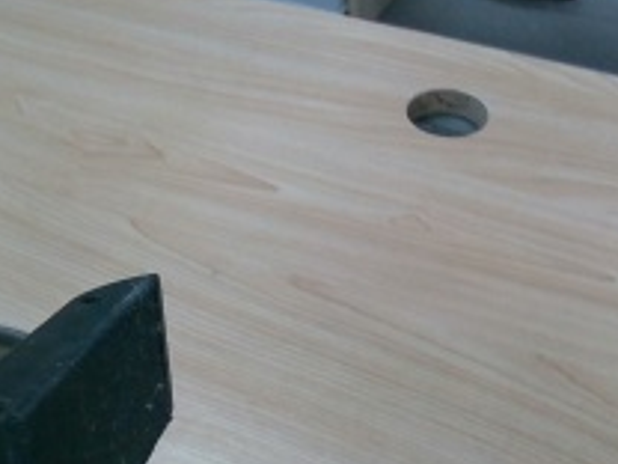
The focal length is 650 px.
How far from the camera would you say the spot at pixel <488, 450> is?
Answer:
236 millimetres
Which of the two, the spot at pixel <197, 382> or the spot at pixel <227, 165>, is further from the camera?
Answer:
the spot at pixel <227, 165>
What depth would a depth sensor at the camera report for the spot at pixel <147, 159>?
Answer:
371 millimetres
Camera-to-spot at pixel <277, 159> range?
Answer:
365 millimetres
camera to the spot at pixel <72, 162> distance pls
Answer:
372 millimetres
